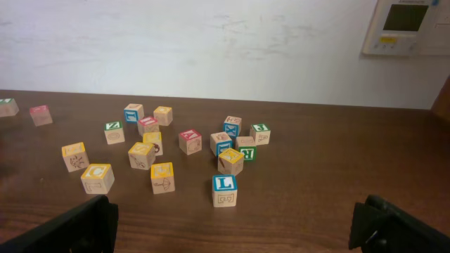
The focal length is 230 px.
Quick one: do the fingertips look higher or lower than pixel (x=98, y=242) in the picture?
higher

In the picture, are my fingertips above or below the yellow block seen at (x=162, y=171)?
below

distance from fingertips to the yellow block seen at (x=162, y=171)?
~0.247 metres

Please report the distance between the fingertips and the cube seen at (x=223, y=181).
~0.219 metres

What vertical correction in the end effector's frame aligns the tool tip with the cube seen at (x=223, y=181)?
down: 0.126 metres

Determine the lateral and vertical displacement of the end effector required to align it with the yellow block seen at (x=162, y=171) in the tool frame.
left: 0.088 metres / down: 0.122 metres

